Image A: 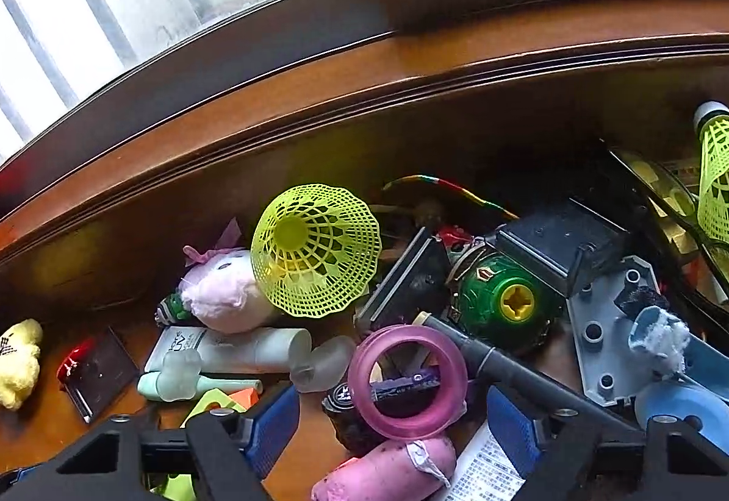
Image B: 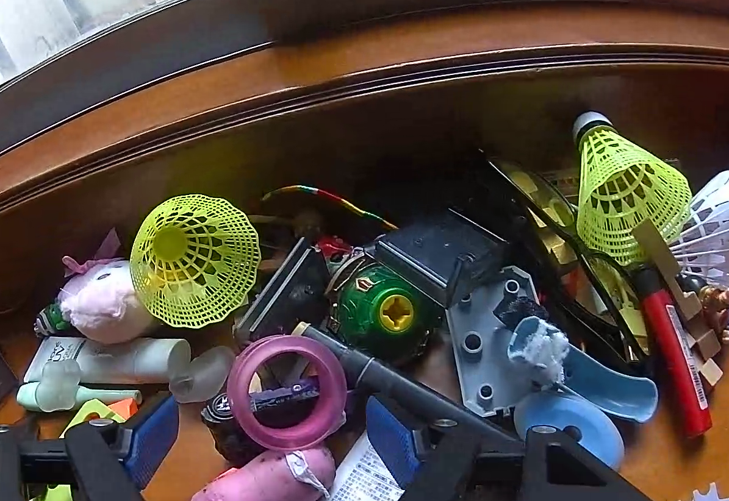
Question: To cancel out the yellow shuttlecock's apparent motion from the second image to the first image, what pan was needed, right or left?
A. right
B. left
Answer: A. right

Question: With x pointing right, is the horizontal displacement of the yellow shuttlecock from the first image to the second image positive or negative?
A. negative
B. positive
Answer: A. negative

